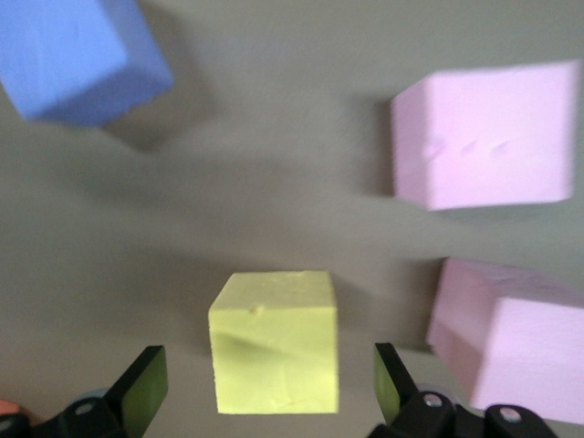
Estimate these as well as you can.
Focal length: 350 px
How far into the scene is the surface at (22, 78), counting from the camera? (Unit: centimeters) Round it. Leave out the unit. 16
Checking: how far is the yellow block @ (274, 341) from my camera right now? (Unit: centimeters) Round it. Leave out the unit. 17
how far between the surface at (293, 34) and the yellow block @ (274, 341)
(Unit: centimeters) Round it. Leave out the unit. 17
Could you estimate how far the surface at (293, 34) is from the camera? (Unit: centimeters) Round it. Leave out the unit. 20
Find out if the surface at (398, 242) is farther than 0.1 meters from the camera Yes
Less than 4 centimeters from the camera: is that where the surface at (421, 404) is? No
